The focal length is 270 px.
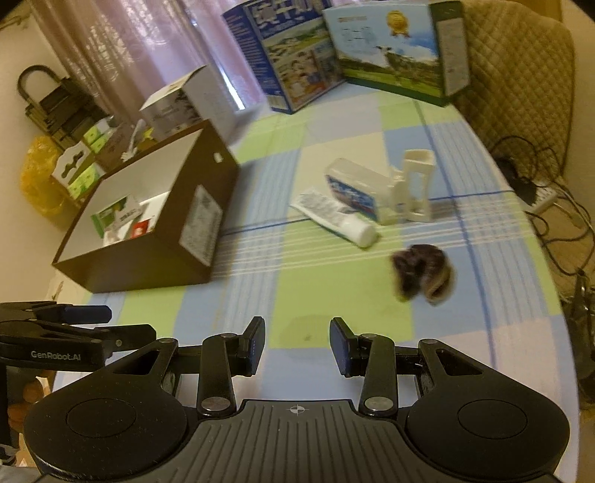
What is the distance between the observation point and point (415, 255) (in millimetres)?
250

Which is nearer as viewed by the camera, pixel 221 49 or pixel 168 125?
pixel 168 125

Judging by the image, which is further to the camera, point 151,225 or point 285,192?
point 151,225

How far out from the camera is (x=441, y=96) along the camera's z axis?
39.4cm

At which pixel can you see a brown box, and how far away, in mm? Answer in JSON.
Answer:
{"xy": [149, 267], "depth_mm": 347}

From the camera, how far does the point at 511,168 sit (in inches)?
23.23

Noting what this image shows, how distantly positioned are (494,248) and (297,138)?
0.40 meters

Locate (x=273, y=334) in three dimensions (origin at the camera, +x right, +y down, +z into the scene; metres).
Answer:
(-0.026, 0.084, 0.292)

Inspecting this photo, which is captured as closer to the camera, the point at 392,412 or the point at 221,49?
the point at 392,412

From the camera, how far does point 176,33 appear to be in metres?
1.07

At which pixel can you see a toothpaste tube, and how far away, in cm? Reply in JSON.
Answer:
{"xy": [335, 217], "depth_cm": 33.0}

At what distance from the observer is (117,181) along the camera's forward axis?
526mm

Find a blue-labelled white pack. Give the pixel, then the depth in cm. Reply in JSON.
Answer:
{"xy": [353, 189], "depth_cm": 30.8}

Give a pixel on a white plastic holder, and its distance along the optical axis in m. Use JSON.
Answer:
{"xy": [416, 186], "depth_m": 0.289}

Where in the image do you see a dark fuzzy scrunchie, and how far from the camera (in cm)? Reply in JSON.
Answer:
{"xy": [422, 275], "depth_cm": 24.2}

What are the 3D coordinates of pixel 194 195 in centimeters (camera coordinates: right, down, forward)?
(-14.2, -8.4, 35.9)

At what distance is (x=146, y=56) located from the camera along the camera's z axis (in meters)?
1.17

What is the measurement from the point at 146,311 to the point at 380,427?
0.42m

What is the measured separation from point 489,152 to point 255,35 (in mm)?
665

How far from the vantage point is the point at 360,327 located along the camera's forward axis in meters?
0.26

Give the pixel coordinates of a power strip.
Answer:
(539,197)

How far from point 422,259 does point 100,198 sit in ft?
2.13

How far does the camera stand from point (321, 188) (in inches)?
15.61
